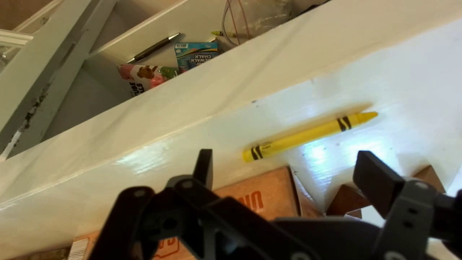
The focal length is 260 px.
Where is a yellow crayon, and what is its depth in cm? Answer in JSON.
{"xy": [307, 138], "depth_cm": 17.6}
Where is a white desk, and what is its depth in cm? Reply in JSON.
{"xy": [216, 131], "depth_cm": 17.3}
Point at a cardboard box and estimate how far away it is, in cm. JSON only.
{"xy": [260, 195], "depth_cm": 20.3}
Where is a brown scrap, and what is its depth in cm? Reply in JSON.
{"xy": [345, 198], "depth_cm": 24.4}
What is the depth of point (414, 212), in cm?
9.1
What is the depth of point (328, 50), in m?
0.15
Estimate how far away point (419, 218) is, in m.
0.09
